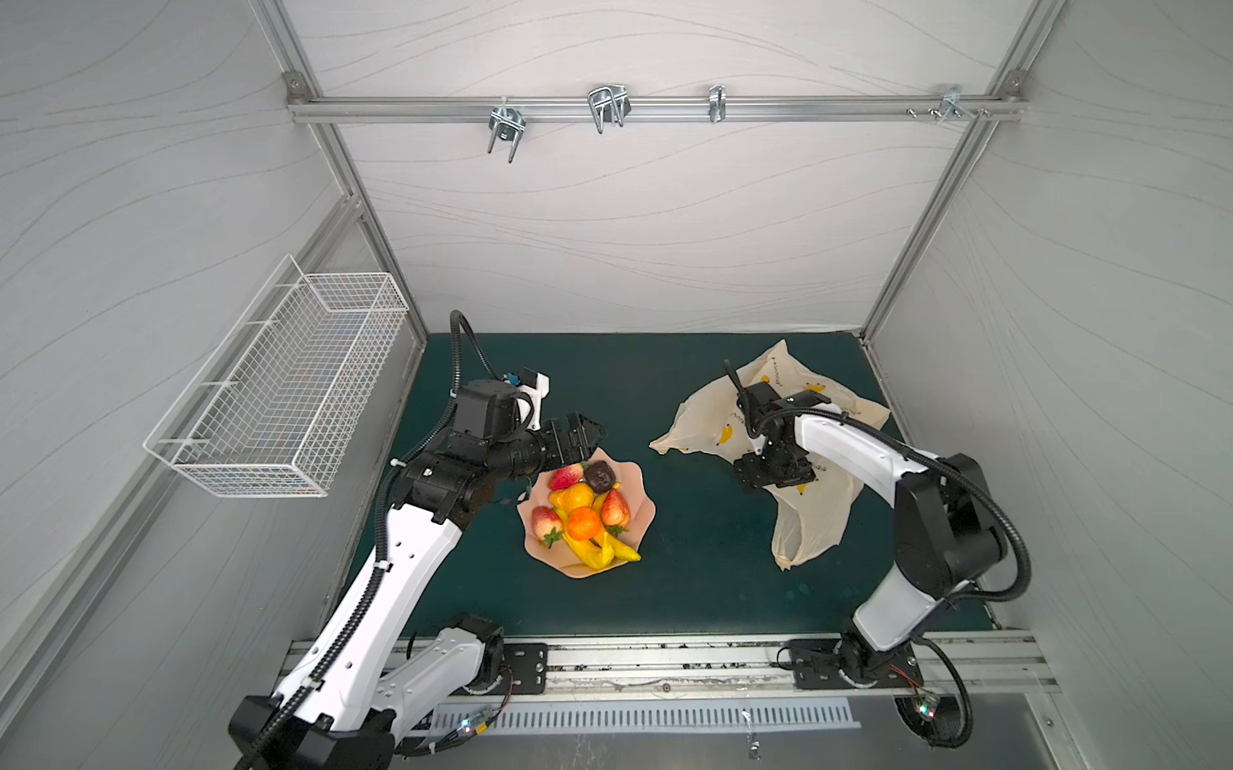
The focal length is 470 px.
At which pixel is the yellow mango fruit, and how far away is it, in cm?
(579, 496), 87.9 cm
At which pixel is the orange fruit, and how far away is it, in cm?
(583, 523), 83.0 cm
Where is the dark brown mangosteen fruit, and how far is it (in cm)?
(600, 477), 89.6 cm
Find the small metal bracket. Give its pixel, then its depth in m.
(717, 107), 0.801 m
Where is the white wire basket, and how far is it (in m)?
(277, 410), 0.697 m
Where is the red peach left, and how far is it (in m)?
(547, 524), 0.839 m
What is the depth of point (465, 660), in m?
0.606
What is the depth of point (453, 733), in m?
0.681
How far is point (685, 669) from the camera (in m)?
0.763
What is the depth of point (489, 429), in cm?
54.1
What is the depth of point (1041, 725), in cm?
71.2
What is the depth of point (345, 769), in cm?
37.4
